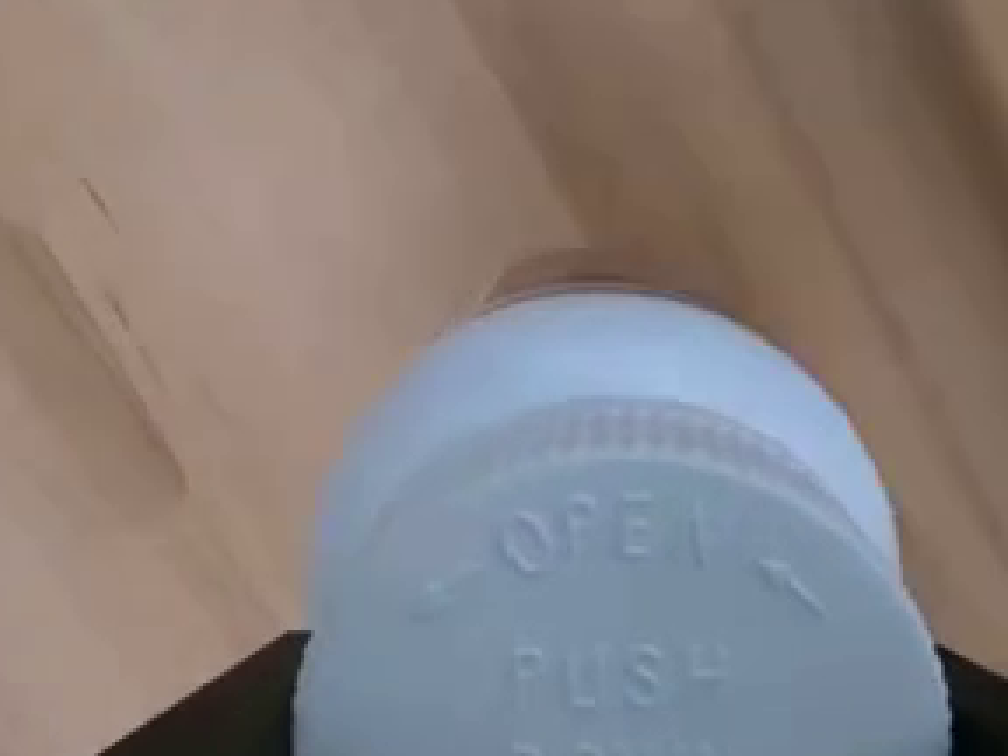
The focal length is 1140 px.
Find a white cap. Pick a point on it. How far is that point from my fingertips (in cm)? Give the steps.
Where the fingertips would meet: at (615, 675), depth: about 10.9 cm
White cap: at (624, 701), depth: about 8.3 cm
Forward = object depth - fingertip depth = 8.3 - 10.9 = -2.6 cm
Right of the fingertips: about -0.2 cm
Down from the fingertips: about -0.2 cm
Total distance = sqrt(forward^2 + right^2 + down^2) = sqrt((-2.6)^2 + (-0.2)^2 + (-0.2)^2) = 2.6 cm
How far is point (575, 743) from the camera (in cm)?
8.4
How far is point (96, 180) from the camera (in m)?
0.257
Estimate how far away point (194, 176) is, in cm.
25.6
